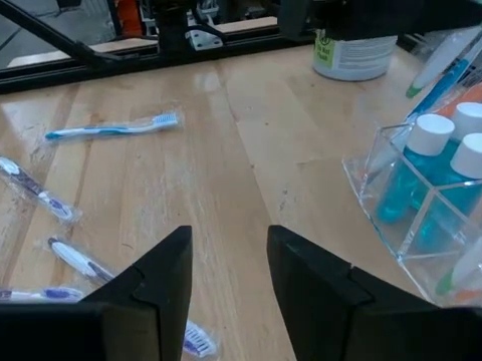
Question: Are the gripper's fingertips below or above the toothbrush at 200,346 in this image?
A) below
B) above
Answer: B

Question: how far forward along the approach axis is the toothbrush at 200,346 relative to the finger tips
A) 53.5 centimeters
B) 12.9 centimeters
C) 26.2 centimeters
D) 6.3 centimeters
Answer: D

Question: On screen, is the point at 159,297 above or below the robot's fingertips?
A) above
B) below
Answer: B

